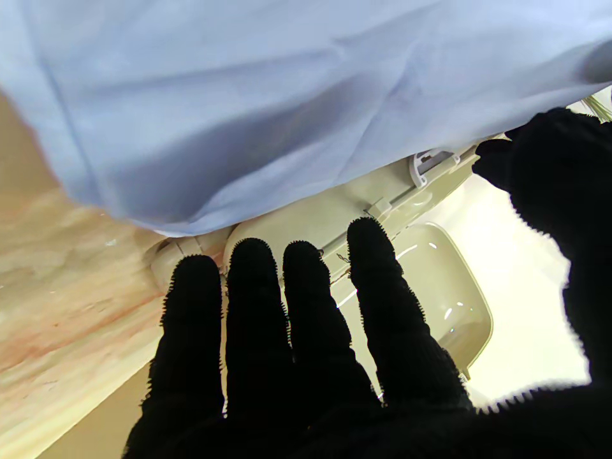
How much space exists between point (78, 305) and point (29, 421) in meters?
0.25

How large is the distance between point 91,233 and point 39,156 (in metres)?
0.06

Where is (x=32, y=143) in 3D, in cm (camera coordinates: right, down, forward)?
(-8.3, -2.6, 11.2)

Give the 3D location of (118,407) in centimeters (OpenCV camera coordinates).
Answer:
(-19.7, 18.8, 38.1)

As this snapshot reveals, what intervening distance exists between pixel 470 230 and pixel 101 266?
0.55 metres

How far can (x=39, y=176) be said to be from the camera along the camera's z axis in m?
0.12

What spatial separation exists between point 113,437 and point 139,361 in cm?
7.6

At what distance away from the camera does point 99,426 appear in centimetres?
36.8

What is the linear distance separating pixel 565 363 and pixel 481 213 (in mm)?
266

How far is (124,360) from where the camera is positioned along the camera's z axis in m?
0.40

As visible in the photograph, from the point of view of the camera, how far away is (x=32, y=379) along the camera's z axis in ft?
0.93

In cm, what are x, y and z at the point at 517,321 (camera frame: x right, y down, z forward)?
(32.8, 14.3, 51.6)

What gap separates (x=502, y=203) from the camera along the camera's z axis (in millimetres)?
612

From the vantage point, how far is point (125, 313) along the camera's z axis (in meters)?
0.28

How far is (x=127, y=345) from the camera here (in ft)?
1.20

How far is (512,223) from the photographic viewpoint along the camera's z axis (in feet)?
1.95

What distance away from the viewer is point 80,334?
26.7 centimetres

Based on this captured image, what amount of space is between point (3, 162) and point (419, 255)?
1.642 ft
